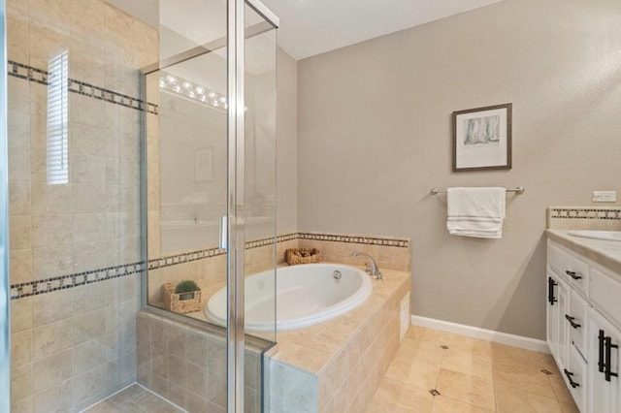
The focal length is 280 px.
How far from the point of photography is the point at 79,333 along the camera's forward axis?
1514 millimetres

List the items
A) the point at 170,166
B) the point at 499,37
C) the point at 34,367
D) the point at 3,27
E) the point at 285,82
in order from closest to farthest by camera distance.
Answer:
the point at 3,27
the point at 34,367
the point at 170,166
the point at 499,37
the point at 285,82

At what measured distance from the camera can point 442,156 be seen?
2.42 m

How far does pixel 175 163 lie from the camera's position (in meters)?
1.81

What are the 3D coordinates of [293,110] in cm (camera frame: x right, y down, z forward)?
(-19, -105, 308)

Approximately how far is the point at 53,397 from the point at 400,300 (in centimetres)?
216

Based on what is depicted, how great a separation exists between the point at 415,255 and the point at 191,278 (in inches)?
73.9

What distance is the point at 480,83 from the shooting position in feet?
7.45

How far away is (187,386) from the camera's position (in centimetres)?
146

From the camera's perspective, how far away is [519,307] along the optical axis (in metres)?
2.19

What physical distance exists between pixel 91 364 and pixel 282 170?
2.08 meters

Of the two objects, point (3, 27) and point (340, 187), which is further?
point (340, 187)

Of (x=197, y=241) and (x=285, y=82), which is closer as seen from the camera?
(x=197, y=241)

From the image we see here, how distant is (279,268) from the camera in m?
2.66

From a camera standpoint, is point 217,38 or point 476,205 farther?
point 476,205

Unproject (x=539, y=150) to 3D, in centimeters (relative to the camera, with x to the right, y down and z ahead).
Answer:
(170, -41, 208)

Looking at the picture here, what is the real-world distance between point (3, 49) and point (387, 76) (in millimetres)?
2534

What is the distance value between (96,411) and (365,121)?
9.38ft

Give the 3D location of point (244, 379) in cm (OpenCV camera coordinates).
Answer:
(-29, 76, 124)

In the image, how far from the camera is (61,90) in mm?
1408

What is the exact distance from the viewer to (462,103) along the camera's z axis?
2.34 metres

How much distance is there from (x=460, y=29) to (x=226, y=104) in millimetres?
2181

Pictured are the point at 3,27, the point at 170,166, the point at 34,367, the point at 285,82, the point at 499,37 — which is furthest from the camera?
the point at 285,82
